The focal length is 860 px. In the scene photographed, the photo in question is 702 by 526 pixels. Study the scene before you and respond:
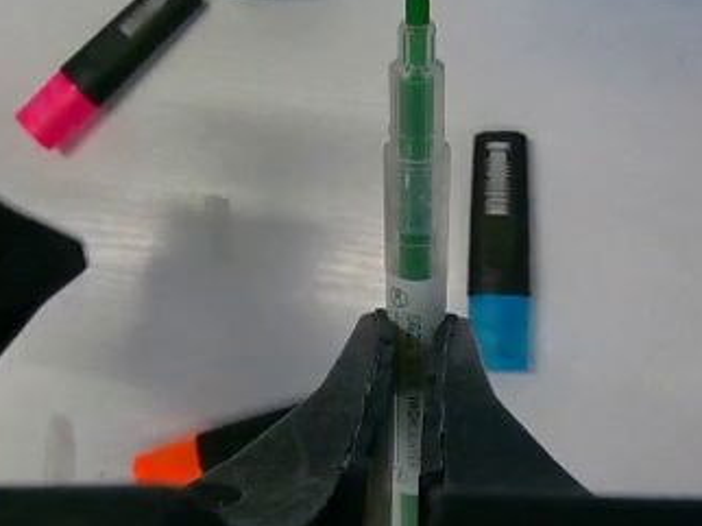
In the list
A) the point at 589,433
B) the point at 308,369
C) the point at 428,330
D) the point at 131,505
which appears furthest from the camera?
the point at 308,369

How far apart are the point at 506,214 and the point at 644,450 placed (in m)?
0.116

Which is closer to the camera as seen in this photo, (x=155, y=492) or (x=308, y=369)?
(x=155, y=492)

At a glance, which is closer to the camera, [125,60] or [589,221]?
[589,221]

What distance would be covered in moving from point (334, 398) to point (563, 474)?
3.5 centimetres

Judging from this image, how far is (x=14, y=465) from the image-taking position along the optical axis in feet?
1.400

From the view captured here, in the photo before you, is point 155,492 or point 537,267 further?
point 537,267

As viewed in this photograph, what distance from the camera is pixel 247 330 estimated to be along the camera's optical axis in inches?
15.90

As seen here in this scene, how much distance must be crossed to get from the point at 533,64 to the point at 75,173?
0.745 feet

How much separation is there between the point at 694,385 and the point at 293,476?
31.1cm

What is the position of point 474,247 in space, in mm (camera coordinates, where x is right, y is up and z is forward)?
(54, 7, 370)

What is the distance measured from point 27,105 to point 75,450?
165mm

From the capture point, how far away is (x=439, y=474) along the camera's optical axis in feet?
0.275

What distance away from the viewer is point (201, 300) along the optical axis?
1.347ft

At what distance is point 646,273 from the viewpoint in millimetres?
362

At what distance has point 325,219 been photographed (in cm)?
39.9

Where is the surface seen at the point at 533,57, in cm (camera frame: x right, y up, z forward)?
(8.3, 9.4, 38.2)

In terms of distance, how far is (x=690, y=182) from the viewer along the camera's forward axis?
360 millimetres

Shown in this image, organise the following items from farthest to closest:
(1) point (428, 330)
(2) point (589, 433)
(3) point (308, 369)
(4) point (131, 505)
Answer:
(3) point (308, 369) → (2) point (589, 433) → (1) point (428, 330) → (4) point (131, 505)

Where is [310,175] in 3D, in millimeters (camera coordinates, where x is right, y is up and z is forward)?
(-18, 41, 403)

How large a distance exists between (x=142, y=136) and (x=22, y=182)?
0.065 m

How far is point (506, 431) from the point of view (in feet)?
0.309

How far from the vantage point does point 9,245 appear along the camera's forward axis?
28.8 cm
